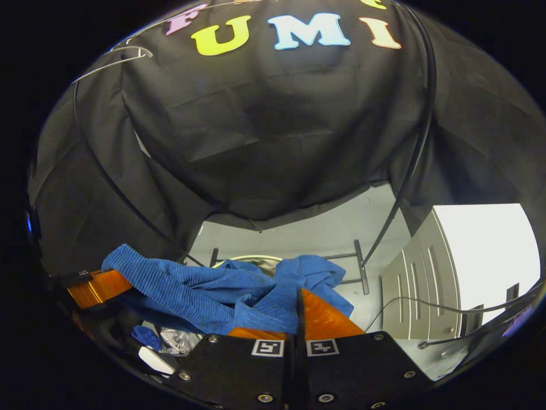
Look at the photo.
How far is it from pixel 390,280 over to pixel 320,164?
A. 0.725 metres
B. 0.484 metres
A. 0.725 metres
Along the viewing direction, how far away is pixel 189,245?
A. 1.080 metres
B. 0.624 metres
A. 1.080 metres
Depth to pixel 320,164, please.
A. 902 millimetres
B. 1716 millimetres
A. 902 millimetres
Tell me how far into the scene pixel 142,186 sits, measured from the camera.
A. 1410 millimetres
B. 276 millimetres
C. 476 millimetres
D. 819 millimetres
D. 819 millimetres
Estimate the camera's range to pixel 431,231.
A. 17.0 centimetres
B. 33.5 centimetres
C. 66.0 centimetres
B. 33.5 centimetres
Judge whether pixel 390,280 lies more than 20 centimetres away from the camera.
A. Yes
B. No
A. Yes
